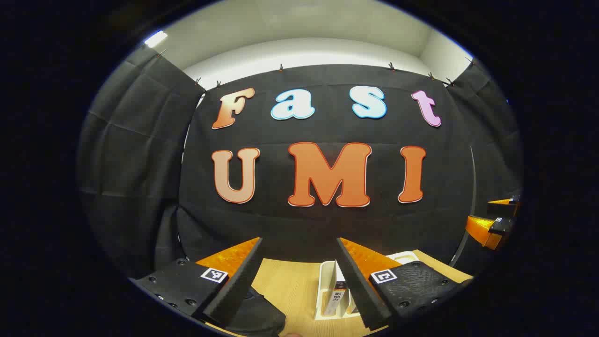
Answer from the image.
- I want the one farther from the camera, the spot at (352,198) or the spot at (248,119).
- the spot at (248,119)
- What's the spatial distance between the spot at (397,167) and the spot at (282,183)?
- 553 mm
- depth from camera for the spot at (283,262)
- 693 mm
